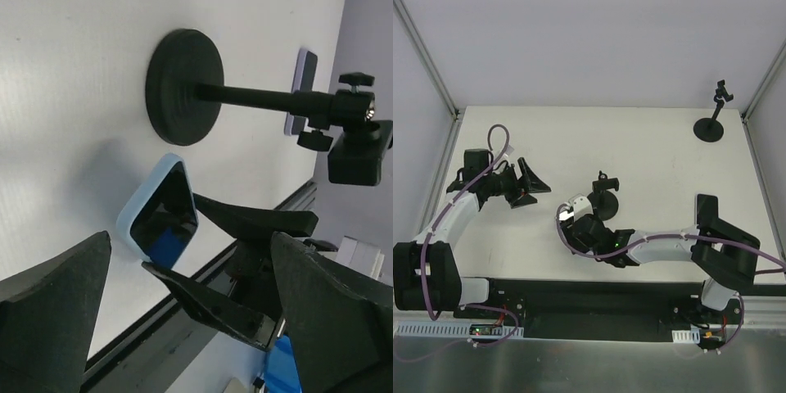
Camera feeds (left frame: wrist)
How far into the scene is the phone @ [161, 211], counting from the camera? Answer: 26.0 centimetres
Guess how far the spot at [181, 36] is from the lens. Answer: 29.4 centimetres
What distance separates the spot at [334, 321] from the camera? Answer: 8.3 centimetres
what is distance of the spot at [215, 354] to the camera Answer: 60.6 centimetres
